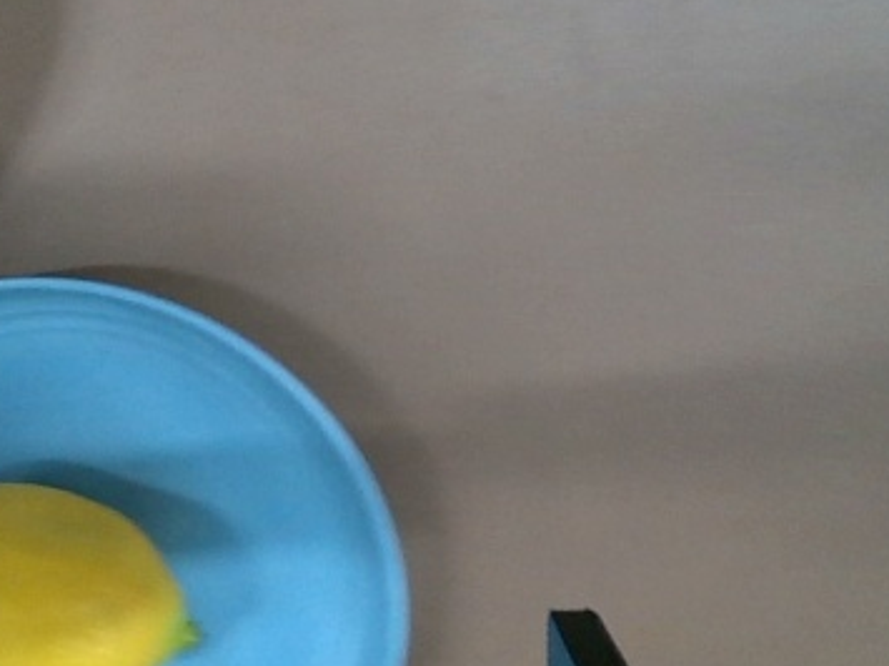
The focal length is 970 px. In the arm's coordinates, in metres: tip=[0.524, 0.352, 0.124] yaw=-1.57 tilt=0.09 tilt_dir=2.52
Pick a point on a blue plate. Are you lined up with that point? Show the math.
Blue plate: at (261, 471)
Where the gripper would land: (305, 422)
Offset right in the picture ≈ -0.014 m
Offset up in the picture ≈ -0.017 m
Picture right, in the arm's axes = (cos(yaw), sin(yaw)) = (cos(-1.57), sin(-1.57)) = (0.001, -1.000)
Picture up, in the arm's axes = (-sin(yaw), cos(yaw)) = (1.000, 0.001)
Move = offset right · picture right + offset up · picture up = -0.014 · (0.001, -1.000) + (-0.017) · (1.000, 0.001) = (-0.017, 0.014) m
Goal = tip + move = (0.524, 0.352) + (-0.017, 0.014) = (0.507, 0.366) m
Length of the move = √((-0.017)² + 0.014²) = 0.022 m
Lined up (within 0.02 m)? 0.022 ≥ 0.02, so no
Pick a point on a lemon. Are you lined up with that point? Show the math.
Lemon: at (13, 599)
Where the gripper would land: (305, 422)
Offset right in the picture ≈ -0.072 m
Offset up in the picture ≈ -0.034 m
Picture right, in the arm's axes = (cos(yaw), sin(yaw)) = (cos(-1.57), sin(-1.57)) = (0.001, -1.000)
Picture up, in the arm's axes = (-sin(yaw), cos(yaw)) = (1.000, 0.001)
Move = offset right · picture right + offset up · picture up = -0.072 · (0.001, -1.000) + (-0.034) · (1.000, 0.001) = (-0.034, 0.072) m
Goal = tip + move = (0.524, 0.352) + (-0.034, 0.072) = (0.490, 0.424) m
Length of the move = √((-0.034)² + 0.072²) = 0.080 m
Lined up (within 0.02 m)? 0.080 ≥ 0.02, so no
